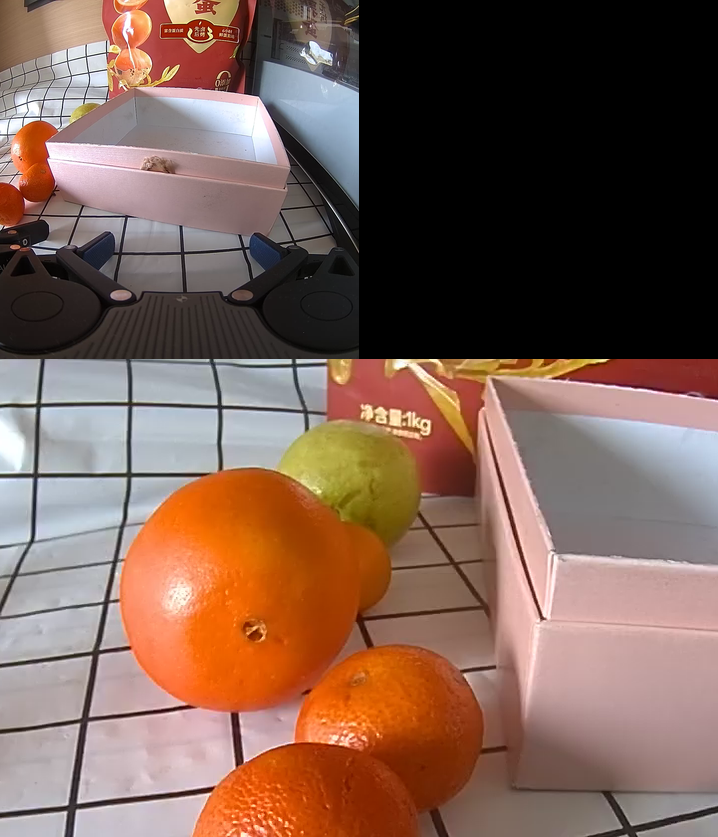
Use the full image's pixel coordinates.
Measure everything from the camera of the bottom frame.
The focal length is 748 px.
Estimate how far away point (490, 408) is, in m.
0.283
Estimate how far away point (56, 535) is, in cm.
33.2
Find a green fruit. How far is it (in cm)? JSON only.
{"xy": [352, 476], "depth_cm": 26.2}
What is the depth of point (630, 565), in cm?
15.4
